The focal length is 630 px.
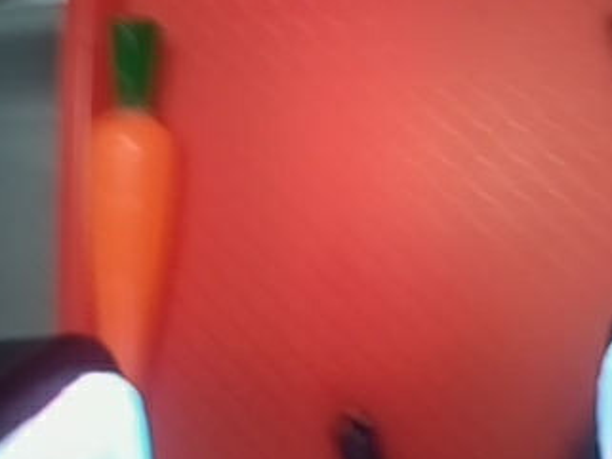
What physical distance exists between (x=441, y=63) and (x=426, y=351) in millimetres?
101

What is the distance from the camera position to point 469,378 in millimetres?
214

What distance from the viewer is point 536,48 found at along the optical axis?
0.21 m

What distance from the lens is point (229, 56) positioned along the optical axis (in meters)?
0.23

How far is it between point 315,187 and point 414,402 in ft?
0.27

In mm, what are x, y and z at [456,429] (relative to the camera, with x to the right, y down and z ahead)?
(50, 68, 215)

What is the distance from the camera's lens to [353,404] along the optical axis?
0.22 metres

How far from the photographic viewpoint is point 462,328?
0.704 feet

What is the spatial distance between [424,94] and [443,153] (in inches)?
0.88

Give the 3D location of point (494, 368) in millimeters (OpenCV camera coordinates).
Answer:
(63, 48, 212)

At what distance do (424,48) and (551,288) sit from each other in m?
0.10

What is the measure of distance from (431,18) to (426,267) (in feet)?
0.29

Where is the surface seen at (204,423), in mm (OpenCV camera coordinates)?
(-35, 67, 230)

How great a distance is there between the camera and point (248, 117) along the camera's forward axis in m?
0.23

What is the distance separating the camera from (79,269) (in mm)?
224

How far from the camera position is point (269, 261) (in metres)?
0.23

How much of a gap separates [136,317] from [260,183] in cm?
6.2

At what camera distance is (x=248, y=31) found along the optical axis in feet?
0.75
